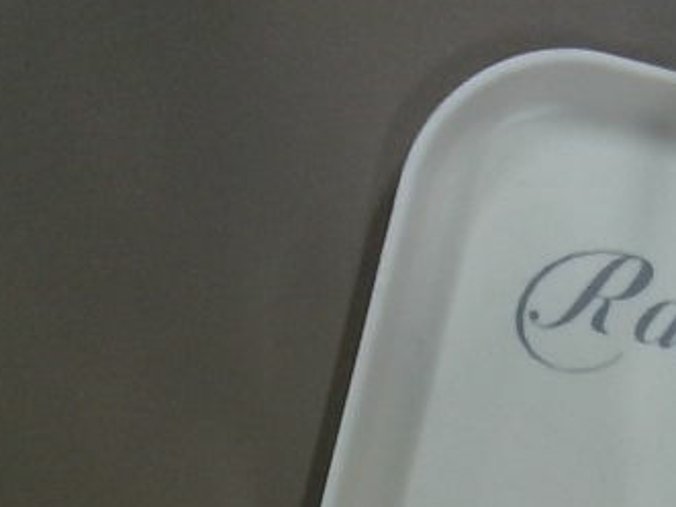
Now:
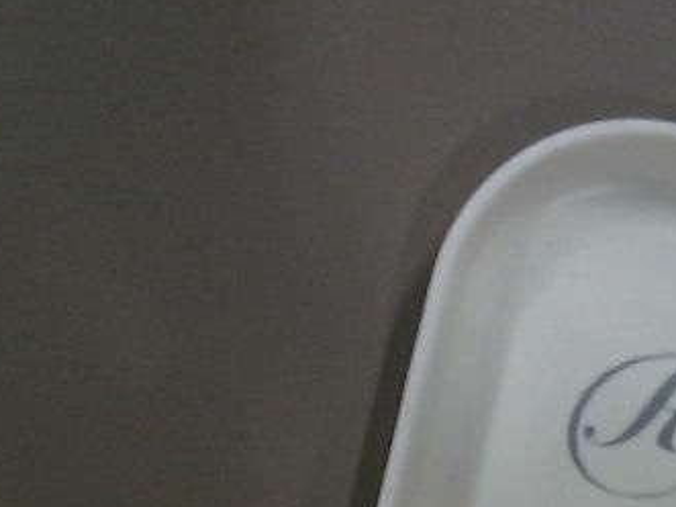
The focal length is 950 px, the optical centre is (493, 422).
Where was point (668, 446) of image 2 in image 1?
[600, 329]
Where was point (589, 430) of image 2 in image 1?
[533, 314]
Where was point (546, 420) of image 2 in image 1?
[497, 306]
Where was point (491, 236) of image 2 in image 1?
[450, 147]
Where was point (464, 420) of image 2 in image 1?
[428, 304]
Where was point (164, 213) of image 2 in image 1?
[175, 128]
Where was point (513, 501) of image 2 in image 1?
[469, 374]
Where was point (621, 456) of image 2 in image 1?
[561, 337]
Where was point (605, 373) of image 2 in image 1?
[547, 266]
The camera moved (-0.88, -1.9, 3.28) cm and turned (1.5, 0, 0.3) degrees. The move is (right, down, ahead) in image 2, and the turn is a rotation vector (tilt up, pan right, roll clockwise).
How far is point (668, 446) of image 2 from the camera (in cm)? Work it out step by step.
In image 1: (600, 329)
Lens distortion: small
Without the rotation = (600, 329) rotated by (-1.5, 0, -0.3) degrees = (599, 353)
Shift in y = 353 - 446 = -93 px
Pixels from centre = 353 - 422 = -69 px
Depth = (focal length × move down - pixels from centre × move ahead) / shift = (950 × (-1.9) - (-69) × 3.28) / (-93) = (-1805 - (-226.32)) / (-93) = -1578.68 / (-93) = 17.0 cm
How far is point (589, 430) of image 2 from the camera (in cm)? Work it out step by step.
In image 1: (533, 314)
Lens distortion: small
Without the rotation = (533, 314) rotated by (-1.5, 0, -0.3) degrees = (532, 339)
Shift in y = 339 - 430 = -91 px
Pixels from centre = 339 - 422 = -83 px
Depth = (focal length × move down - pixels from centre × move ahead) / shift = (950 × (-1.9) - (-83) × 3.28) / (-91) = (-1805 - (-272.24)) / (-91) = -1532.76 / (-91) = 16.8 cm
